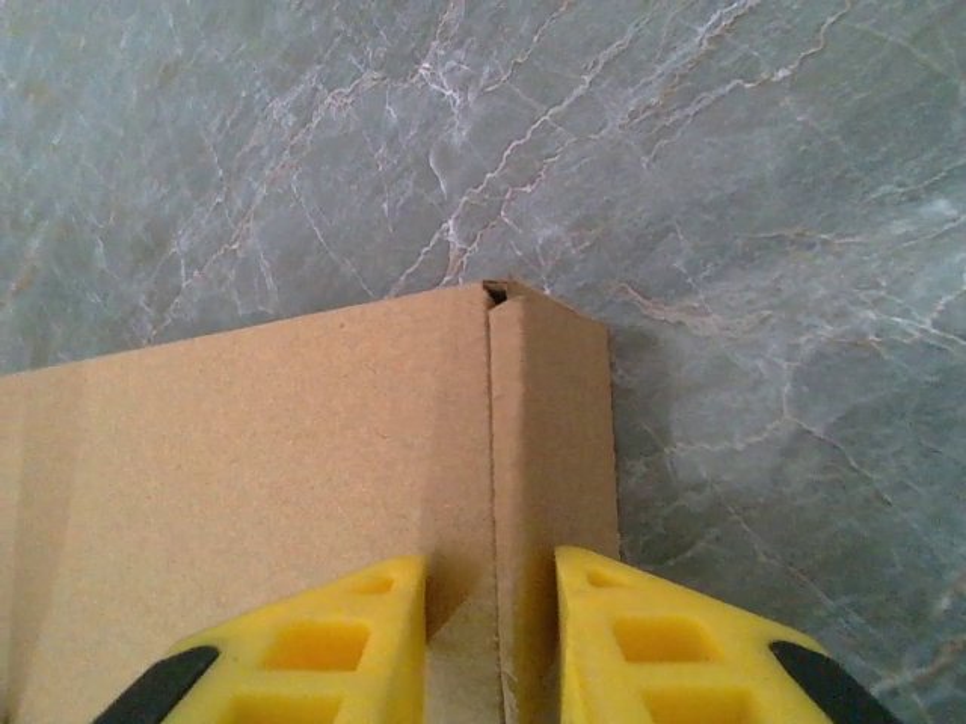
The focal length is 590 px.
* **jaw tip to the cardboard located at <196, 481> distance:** 0.07 meters.
